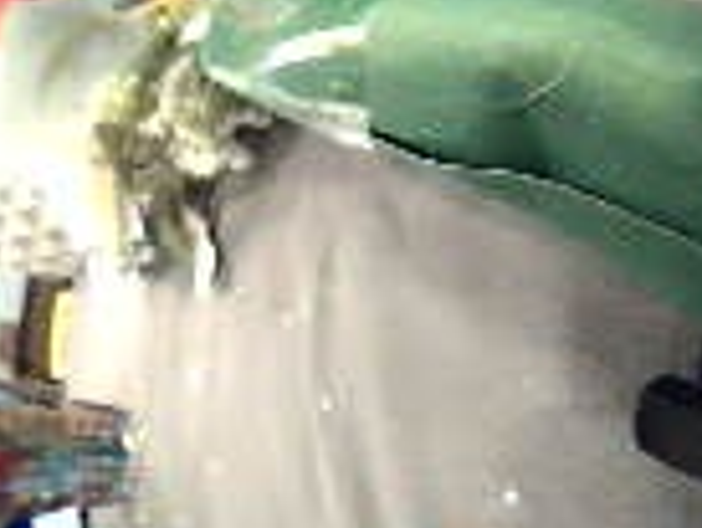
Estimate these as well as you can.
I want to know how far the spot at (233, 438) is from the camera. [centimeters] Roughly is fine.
Approx. 15 centimeters

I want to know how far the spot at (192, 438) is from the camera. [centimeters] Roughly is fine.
Approx. 18 centimeters

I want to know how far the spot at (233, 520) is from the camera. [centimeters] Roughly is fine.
Approx. 15 centimeters

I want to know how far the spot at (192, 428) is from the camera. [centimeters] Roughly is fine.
Approx. 18 centimeters

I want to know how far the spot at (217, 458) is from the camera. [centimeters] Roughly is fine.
Approx. 16 centimeters

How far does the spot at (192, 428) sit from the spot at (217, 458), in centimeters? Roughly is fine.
Approx. 3 centimeters

